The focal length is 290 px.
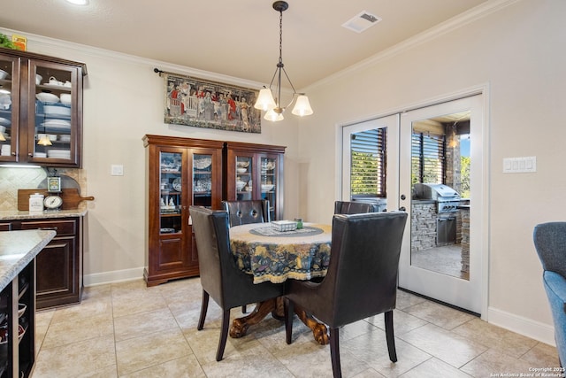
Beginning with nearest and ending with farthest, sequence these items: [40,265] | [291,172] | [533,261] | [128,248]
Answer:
[533,261] → [40,265] → [128,248] → [291,172]

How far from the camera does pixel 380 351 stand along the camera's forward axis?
1.99 m

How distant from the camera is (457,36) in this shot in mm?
2643

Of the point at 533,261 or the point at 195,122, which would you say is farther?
the point at 195,122

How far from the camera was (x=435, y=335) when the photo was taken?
86.5 inches

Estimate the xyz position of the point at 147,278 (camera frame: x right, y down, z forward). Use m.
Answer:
(-1.53, 1.01, 3.28)

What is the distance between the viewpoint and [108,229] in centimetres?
340

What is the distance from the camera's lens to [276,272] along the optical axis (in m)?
1.85

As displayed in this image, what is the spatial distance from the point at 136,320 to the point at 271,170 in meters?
2.37

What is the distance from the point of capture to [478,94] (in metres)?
2.53

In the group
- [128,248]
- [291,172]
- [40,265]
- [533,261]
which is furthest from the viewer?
[291,172]

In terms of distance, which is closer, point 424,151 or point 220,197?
point 424,151

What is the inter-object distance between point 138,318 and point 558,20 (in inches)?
156

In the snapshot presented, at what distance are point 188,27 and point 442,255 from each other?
3329mm

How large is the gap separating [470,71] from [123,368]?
11.4ft

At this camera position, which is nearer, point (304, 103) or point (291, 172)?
point (304, 103)

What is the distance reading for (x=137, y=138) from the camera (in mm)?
3553

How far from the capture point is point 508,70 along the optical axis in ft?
7.58

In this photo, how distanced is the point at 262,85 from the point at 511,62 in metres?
3.04

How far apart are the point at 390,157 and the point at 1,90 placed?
3.93 meters

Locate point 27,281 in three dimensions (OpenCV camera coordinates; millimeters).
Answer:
(-1290, 470, 1474)

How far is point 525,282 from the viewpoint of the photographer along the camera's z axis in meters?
2.21

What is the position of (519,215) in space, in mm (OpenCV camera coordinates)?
(1820, 204, 2242)
